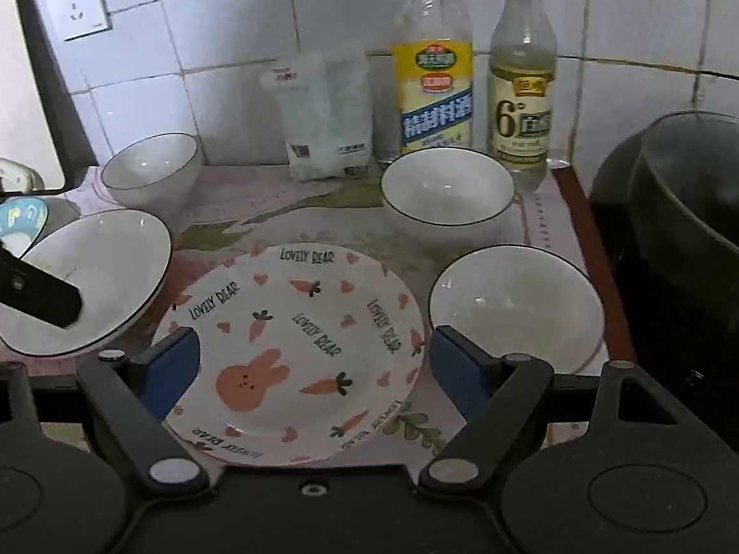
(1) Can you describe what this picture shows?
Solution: A black gripper reaches over a kitchen counter with a decorated plate, several white dark-rimmed bowls, two bottles and a white plastic package against a tiled wall.
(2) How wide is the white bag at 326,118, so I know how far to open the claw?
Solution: 10 cm
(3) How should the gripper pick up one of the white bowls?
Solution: Grip it gently by the rim with one finger inside and one outside, and keep it level, since it looks breakable.
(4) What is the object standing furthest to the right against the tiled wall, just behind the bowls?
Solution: It is a clear glass bottle with a yellowish label showing a large number 6.
